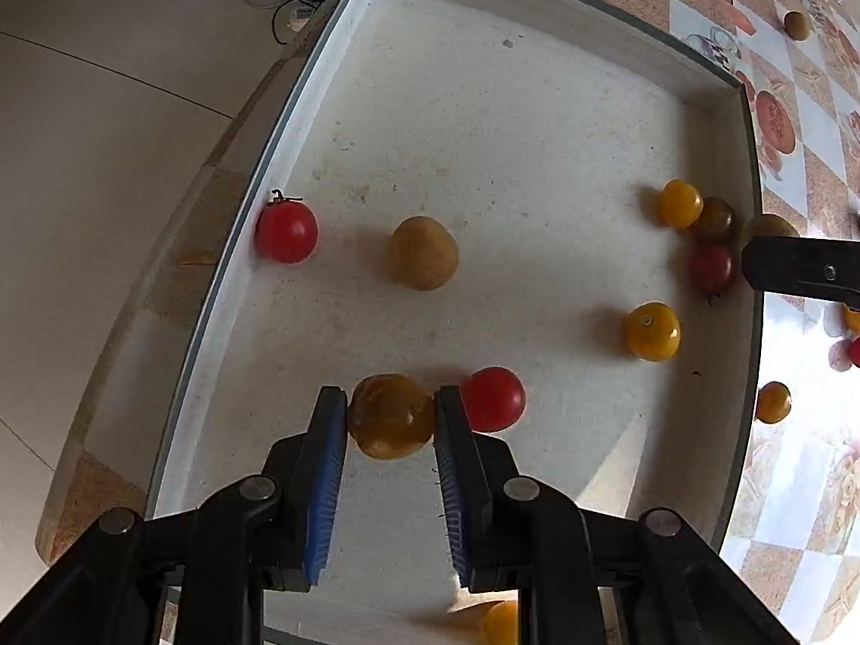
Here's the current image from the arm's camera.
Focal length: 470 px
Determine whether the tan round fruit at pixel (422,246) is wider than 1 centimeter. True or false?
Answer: True
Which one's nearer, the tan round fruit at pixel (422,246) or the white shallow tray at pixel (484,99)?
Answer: tan round fruit
